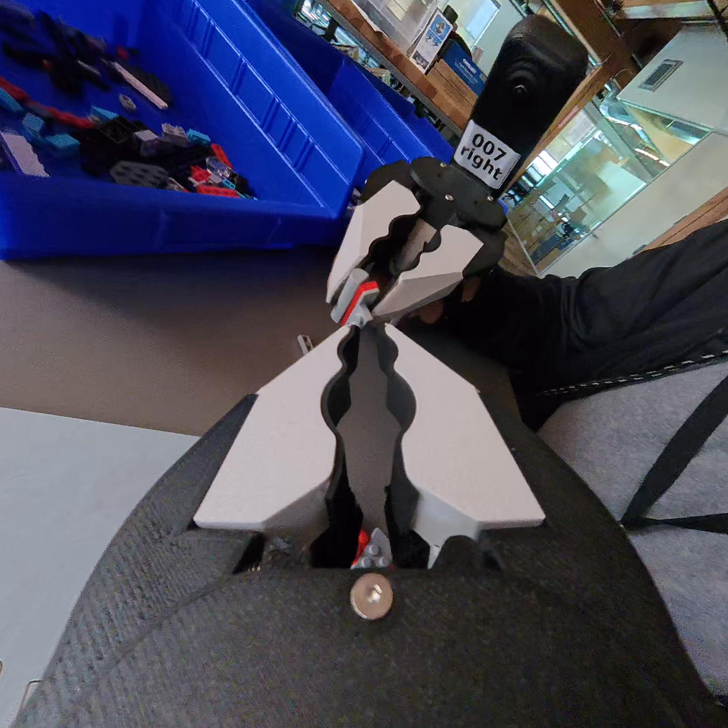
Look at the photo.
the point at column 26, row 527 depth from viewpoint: 118 mm
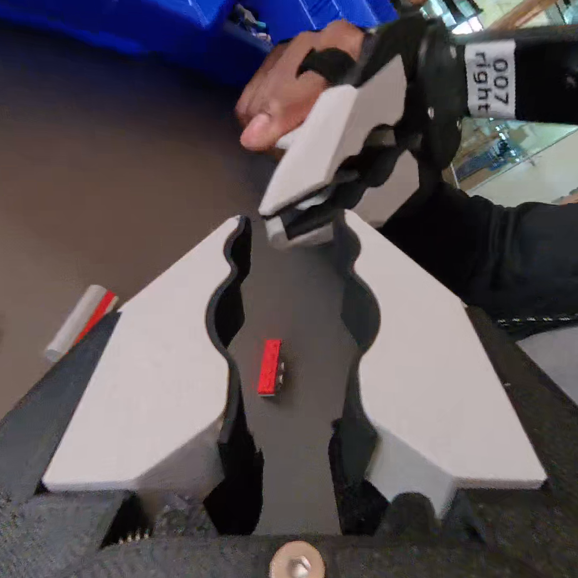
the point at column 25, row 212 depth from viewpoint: 173 mm
